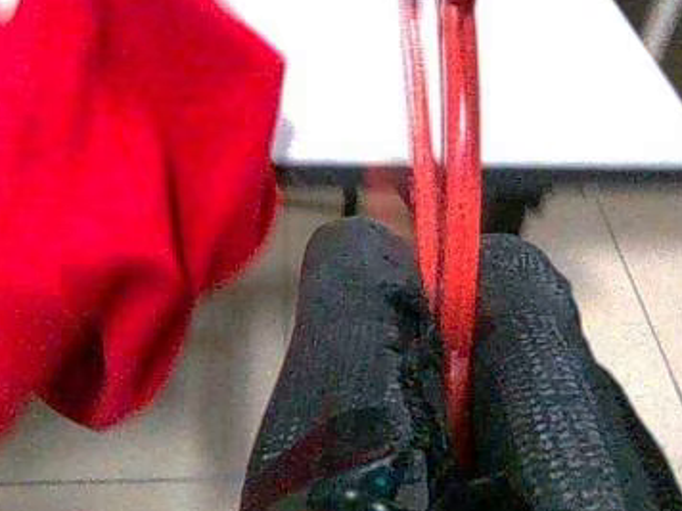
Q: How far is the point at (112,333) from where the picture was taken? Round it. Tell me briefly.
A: I'd say 26 centimetres.
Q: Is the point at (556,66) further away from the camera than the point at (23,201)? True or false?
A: True
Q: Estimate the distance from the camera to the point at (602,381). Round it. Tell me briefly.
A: The point at (602,381) sits about 6 centimetres away.
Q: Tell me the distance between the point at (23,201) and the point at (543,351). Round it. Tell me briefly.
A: That's roughly 21 centimetres.
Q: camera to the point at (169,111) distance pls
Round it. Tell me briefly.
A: I'd estimate 27 centimetres.
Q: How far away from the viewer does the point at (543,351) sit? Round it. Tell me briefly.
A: Its depth is about 7 centimetres.
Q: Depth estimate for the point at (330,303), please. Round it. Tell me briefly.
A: About 7 centimetres.
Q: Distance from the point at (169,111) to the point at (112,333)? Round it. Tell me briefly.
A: Best guess: 8 centimetres.
